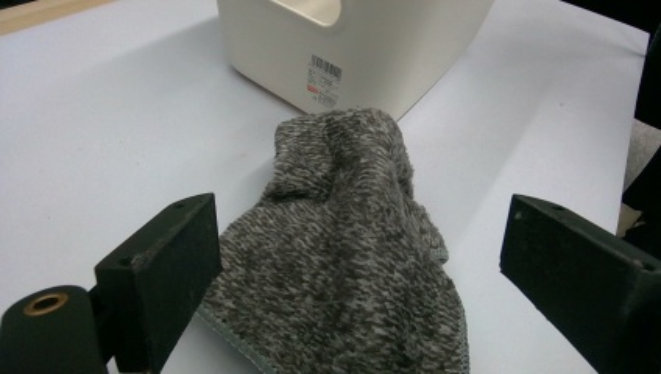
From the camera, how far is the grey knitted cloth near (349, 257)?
5.1 inches
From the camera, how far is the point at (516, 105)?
13.3 inches
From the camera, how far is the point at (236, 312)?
5.8 inches
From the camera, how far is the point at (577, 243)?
2.9 inches
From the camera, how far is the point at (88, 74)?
11.1 inches
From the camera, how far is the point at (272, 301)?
5.7 inches
